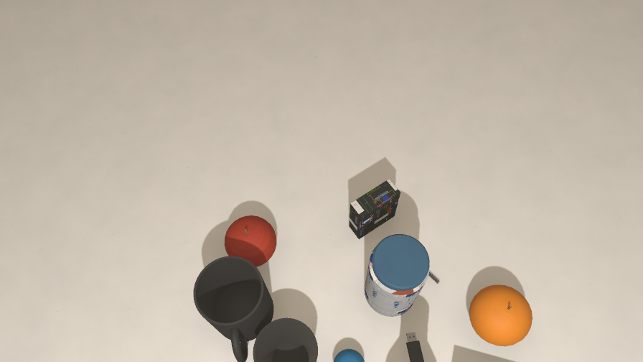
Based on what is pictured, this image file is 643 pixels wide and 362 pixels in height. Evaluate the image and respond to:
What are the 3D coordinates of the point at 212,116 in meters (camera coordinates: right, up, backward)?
(-0.191, 0.113, -0.881)

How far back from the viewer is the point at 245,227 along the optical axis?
2.324 ft

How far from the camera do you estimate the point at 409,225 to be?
0.777 metres

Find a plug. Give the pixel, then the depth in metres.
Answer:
[414, 348], 0.687 metres

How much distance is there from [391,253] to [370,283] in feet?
0.193

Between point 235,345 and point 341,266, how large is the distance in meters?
0.208

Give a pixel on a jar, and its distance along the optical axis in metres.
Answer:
(396,274), 0.593 metres

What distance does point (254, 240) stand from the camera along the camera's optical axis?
2.297 feet

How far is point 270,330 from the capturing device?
0.648m

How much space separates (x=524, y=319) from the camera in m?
0.642

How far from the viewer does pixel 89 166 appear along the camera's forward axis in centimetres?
84.0

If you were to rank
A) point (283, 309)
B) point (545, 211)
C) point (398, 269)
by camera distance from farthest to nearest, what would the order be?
point (545, 211) → point (283, 309) → point (398, 269)

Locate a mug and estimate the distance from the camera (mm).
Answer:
(234, 300), 727 mm

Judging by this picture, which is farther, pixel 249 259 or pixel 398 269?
pixel 249 259

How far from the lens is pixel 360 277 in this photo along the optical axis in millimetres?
742

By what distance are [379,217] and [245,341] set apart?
25.7 centimetres

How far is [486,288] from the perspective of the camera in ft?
2.221

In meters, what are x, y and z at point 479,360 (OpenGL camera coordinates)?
(0.215, -0.245, -0.685)

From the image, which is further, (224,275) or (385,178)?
(385,178)

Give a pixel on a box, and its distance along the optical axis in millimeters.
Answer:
[373, 208], 697 millimeters

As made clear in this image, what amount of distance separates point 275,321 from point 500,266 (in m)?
0.346
